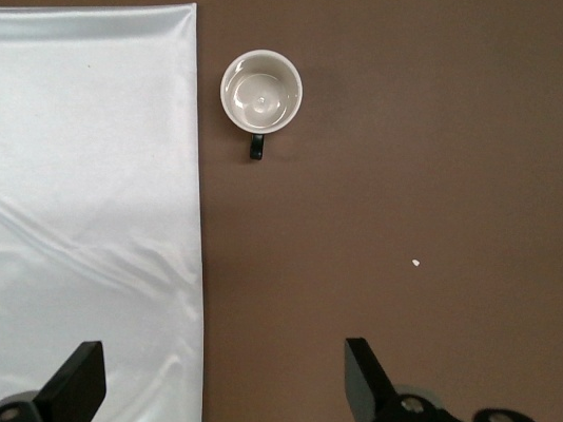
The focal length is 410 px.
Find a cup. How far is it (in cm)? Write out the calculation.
Position in the image: (260, 92)
Endpoints: (224, 73), (287, 122)
Size in pixels = sqrt((287 - 224)^2 + (122 - 73)^2) = 80 px
True size: about 10.3 cm
Distance = focal length * true size / size in pixels = 410 * 10.3 / 80 = 52.8 cm
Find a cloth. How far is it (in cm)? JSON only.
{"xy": [56, 221], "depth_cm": 58.3}
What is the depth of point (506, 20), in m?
0.537
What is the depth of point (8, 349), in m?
0.603
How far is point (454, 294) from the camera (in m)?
0.575
